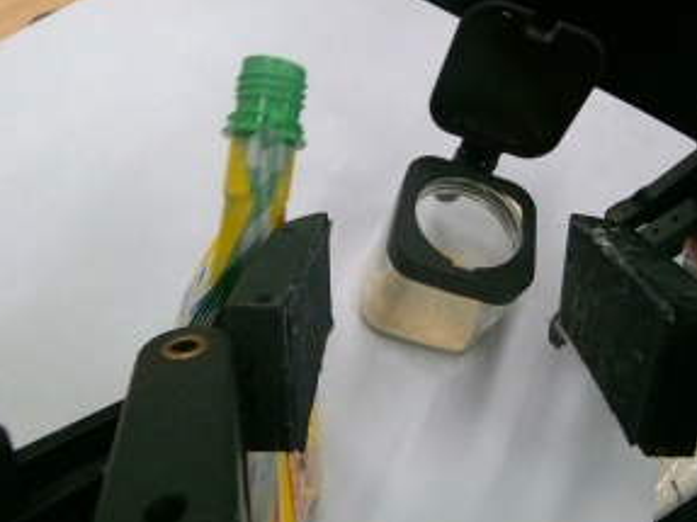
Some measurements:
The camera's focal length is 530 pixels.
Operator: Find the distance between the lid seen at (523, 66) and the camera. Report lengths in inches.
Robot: Approx. 10.0 in
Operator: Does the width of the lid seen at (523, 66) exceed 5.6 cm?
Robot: Yes
